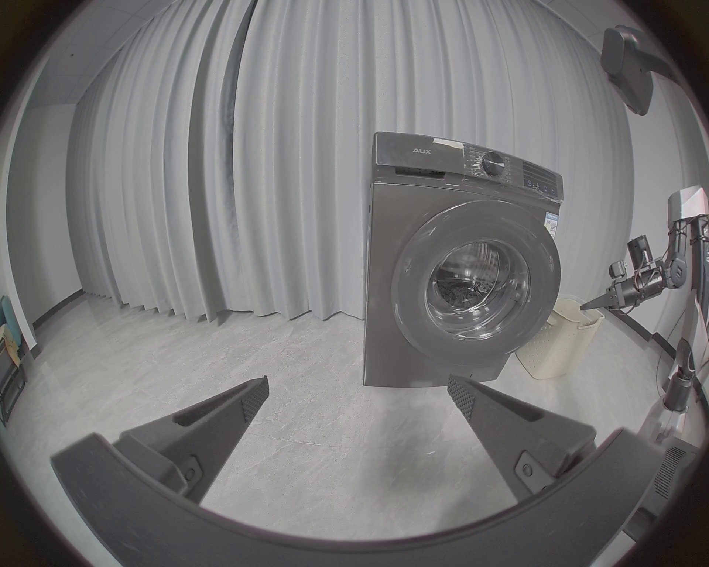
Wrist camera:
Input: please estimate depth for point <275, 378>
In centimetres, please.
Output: 74.4 cm
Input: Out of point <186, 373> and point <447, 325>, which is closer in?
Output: point <447, 325>
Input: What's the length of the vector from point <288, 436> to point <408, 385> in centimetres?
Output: 47.7 cm
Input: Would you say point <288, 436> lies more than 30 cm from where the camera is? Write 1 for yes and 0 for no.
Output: 1
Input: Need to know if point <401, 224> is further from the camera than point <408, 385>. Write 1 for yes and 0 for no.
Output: 0
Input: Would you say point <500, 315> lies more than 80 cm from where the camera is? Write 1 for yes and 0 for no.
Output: 0
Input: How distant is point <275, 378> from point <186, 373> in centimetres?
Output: 46.9 cm
